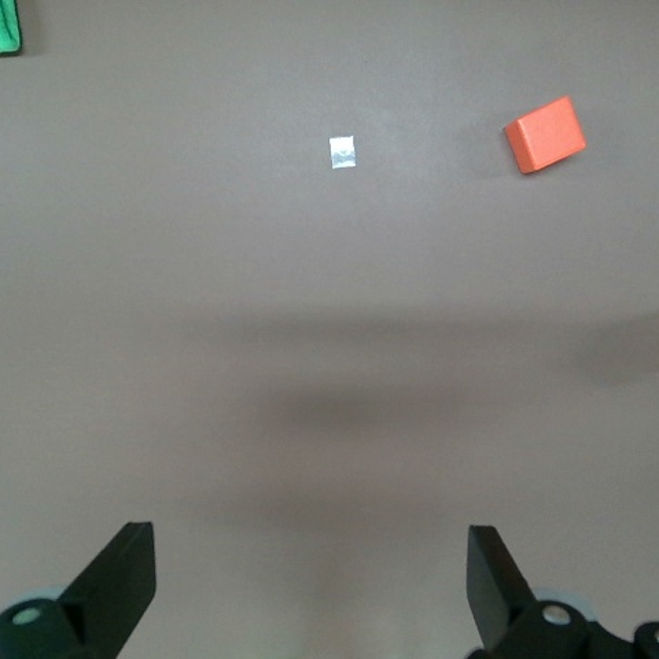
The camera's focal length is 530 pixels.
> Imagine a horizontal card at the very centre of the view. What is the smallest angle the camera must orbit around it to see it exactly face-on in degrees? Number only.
13
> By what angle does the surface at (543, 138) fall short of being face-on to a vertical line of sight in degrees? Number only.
1
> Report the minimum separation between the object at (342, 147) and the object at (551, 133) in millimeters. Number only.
144
